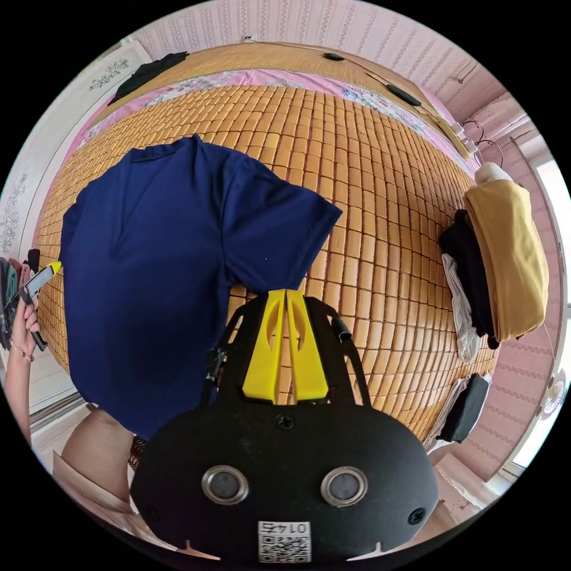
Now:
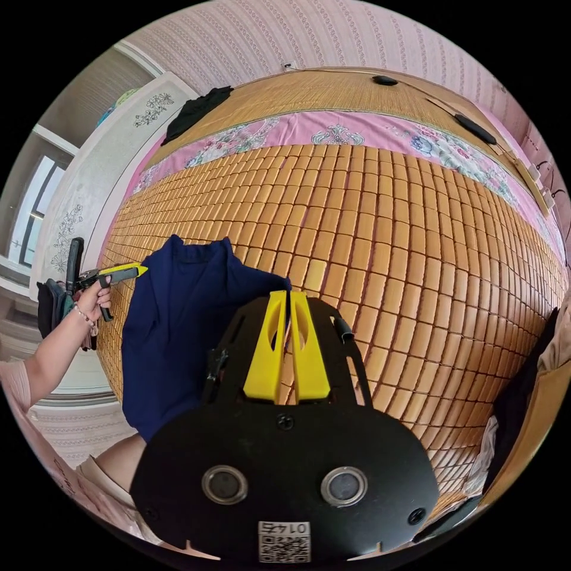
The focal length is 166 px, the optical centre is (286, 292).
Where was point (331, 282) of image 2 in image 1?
[282, 144]
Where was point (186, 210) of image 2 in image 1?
[149, 129]
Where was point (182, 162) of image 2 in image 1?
[139, 106]
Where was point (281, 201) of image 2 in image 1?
[242, 111]
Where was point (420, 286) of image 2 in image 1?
[345, 151]
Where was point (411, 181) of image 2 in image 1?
[336, 108]
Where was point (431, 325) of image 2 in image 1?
[358, 170]
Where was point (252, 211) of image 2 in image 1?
[218, 116]
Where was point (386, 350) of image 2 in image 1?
[330, 179]
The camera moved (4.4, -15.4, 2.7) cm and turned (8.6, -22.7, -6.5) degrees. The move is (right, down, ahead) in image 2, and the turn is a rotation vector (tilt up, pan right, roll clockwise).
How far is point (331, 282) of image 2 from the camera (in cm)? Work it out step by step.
Same point in image 1: (282, 144)
Lens distortion: too large to triangulate
Estimated depth: about 15.5 cm
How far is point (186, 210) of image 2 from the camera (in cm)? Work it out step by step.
Same point in image 1: (149, 129)
Lens distortion: too large to triangulate
Estimated depth: about 25.9 cm
